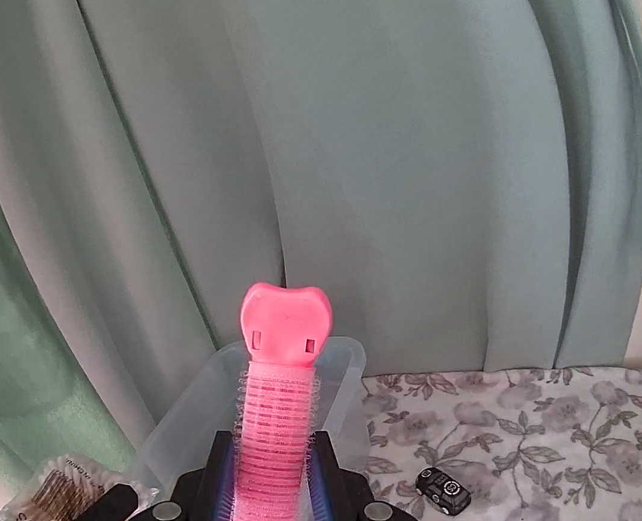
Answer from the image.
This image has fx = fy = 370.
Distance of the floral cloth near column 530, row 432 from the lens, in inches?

~15.0 inches.

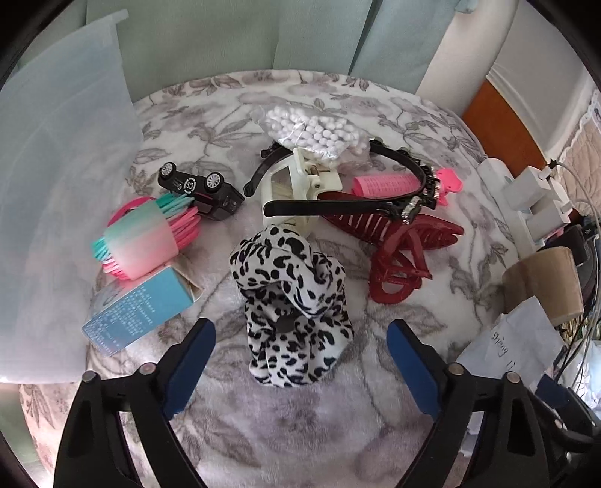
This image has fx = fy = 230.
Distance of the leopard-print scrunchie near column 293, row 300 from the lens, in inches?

~4.0 inches.

